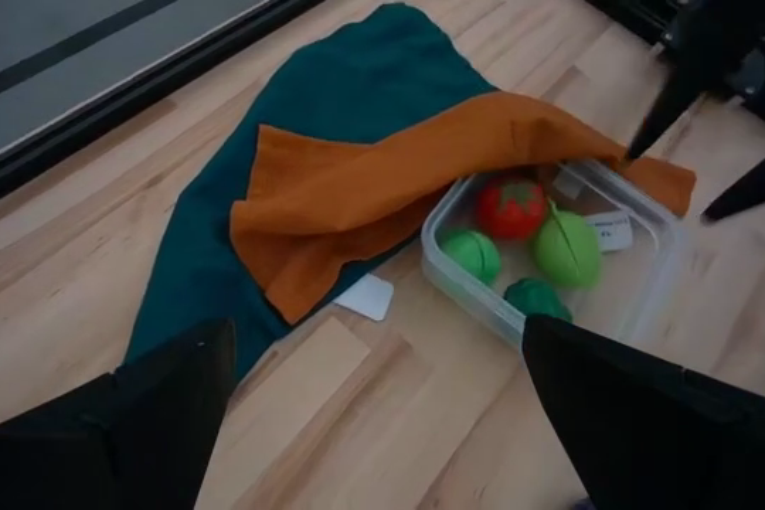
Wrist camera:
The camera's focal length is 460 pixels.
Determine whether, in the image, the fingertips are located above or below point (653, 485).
Above.

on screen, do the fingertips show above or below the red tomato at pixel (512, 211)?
Below.

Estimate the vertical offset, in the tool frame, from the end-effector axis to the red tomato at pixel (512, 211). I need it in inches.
1.4 down

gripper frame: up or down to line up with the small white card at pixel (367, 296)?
down

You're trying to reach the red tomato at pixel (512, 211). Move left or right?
right

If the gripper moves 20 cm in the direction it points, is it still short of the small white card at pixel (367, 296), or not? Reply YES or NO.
YES.

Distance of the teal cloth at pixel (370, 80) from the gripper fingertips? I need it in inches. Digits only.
16.0

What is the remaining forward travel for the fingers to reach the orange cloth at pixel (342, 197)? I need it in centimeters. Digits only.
25.8

